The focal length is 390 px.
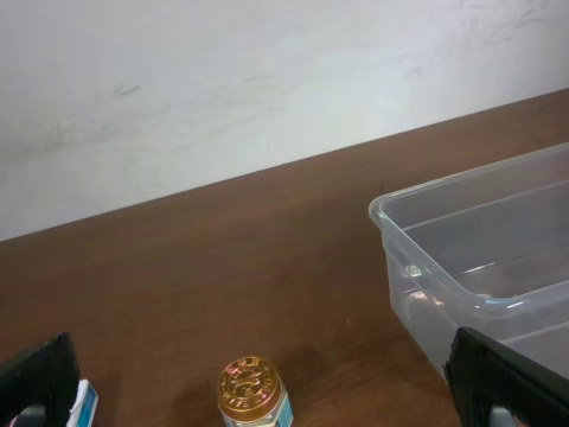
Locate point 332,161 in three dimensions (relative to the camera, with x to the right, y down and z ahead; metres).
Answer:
(0.075, -0.082, 0.618)

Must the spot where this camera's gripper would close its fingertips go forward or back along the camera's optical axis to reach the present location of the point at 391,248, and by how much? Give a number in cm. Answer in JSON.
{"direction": "forward", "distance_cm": 17.1}

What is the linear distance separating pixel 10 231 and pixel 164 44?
368 mm

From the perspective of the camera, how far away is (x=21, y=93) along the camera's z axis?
1.624 feet

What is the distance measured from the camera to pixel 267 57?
0.561 metres

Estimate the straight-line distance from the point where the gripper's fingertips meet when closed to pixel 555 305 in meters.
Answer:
0.196

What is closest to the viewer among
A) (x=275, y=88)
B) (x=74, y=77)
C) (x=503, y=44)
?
(x=74, y=77)

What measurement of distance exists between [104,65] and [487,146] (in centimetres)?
55.2

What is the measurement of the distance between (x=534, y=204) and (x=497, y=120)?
14.68 inches

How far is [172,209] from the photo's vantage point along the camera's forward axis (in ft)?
1.852

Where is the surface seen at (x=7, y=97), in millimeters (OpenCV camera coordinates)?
(-370, -154, 493)

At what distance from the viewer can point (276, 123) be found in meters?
0.608

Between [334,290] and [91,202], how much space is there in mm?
420

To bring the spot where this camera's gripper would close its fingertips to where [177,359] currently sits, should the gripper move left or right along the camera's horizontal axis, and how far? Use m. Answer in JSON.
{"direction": "left", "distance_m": 0.085}

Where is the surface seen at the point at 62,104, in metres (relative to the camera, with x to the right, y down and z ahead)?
(-0.307, -0.150, 0.514)

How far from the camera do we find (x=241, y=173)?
0.627 meters

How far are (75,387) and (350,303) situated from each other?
0.909ft

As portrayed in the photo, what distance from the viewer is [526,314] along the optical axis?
0.212 metres

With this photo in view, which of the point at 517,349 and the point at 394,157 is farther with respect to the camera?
the point at 394,157

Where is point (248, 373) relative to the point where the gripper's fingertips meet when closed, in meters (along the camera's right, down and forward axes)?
(-0.017, 0.063, 0.137)

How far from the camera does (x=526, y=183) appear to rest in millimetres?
324

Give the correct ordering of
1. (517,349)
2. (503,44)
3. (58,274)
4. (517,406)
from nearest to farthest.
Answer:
1. (517,406)
2. (517,349)
3. (58,274)
4. (503,44)

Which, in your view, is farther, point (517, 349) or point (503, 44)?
point (503, 44)

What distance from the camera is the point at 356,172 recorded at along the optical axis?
570 mm

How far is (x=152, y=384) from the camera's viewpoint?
300 mm

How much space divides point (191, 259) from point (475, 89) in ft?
1.847

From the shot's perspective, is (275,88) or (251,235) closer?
(251,235)
